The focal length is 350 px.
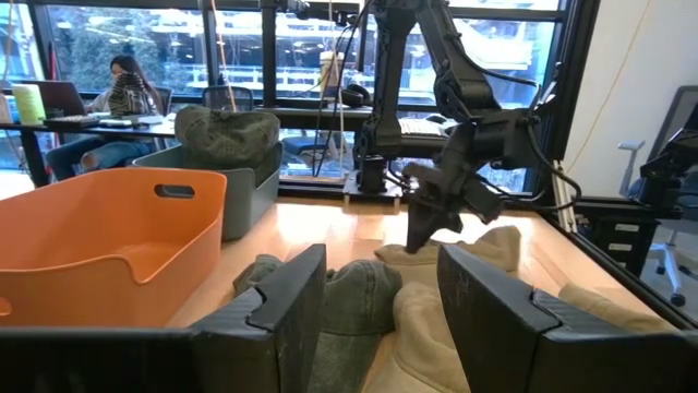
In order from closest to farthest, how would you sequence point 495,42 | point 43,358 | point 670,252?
point 43,358, point 670,252, point 495,42

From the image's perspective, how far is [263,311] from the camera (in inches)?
2.55

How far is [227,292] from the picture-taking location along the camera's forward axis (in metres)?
0.430

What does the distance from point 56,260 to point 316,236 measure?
1.125ft

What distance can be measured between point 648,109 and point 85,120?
3569mm

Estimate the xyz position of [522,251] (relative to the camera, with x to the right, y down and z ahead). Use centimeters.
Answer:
(27.3, 8.1, 56.3)

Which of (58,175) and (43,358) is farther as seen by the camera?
(58,175)

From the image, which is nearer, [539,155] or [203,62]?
[539,155]

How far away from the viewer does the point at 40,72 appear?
3.302m

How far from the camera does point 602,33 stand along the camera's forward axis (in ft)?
8.001

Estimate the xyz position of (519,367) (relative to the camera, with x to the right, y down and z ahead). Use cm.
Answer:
(3.0, 3.0, 6.4)

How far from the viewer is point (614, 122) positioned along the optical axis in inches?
96.32

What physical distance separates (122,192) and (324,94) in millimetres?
1055

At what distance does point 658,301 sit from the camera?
1.444ft

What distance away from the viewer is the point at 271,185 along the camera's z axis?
0.683m

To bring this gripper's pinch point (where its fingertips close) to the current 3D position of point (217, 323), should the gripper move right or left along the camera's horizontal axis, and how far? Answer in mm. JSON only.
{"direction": "left", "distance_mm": 33}

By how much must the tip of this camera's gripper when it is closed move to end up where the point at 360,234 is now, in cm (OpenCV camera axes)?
(0.4, 3.8, 49.8)

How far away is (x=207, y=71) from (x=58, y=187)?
3.242 metres

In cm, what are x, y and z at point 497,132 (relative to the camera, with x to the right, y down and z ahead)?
(18.6, -8.7, 45.0)

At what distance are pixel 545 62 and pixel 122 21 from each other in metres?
3.767

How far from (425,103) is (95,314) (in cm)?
316.3

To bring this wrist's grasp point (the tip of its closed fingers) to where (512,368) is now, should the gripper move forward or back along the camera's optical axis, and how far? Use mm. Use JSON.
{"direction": "back", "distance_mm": 43}

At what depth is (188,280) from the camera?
0.371m

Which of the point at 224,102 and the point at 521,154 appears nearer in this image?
the point at 521,154

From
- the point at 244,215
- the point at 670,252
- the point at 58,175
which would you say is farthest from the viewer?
the point at 58,175

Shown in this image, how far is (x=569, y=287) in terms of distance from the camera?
1.235ft

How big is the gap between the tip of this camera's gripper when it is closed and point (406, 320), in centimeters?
21.0
